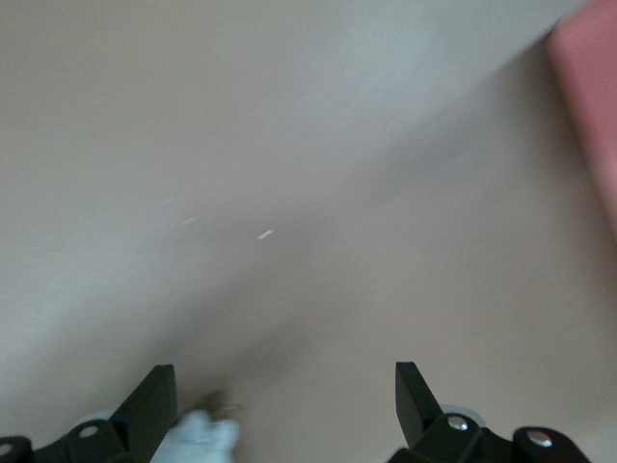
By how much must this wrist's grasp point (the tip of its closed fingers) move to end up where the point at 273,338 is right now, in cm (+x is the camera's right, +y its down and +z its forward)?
(-2.4, 3.7, 17.9)

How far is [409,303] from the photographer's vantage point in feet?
1.115

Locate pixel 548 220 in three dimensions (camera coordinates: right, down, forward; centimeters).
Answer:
(21.1, -1.1, 32.9)

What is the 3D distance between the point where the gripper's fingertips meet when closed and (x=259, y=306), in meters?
0.177

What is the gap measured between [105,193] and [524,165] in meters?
0.360

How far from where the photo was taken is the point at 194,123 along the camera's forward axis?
0.306 m

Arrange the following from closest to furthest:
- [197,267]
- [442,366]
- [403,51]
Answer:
[403,51] → [197,267] → [442,366]

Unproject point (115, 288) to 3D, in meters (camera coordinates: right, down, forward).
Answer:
(-0.174, 0.050, 0.330)

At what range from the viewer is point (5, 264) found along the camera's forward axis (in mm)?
323

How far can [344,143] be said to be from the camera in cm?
31.2

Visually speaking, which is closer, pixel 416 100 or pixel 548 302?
pixel 416 100

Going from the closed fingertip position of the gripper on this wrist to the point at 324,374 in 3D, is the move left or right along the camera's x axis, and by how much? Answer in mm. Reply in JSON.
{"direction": "right", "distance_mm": 24}

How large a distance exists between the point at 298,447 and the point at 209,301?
0.171 m

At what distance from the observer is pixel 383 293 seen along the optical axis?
1.108ft

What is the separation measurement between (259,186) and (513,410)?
1.072ft

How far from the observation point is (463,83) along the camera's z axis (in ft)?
1.004

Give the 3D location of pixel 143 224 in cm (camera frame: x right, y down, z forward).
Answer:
(-14.4, -0.8, 32.0)

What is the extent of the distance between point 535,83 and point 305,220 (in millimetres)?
223

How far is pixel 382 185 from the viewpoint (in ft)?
1.049

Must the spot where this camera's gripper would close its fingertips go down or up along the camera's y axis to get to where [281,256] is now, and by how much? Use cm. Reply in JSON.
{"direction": "up", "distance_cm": 3.9}

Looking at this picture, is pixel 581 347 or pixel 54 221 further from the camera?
pixel 581 347

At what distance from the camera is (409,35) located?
298mm

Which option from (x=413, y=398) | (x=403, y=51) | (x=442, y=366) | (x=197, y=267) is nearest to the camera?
(x=413, y=398)

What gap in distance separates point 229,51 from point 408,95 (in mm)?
149

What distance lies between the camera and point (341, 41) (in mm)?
298

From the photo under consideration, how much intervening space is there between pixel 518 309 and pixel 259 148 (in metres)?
0.276

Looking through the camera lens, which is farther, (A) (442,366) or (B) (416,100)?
(A) (442,366)
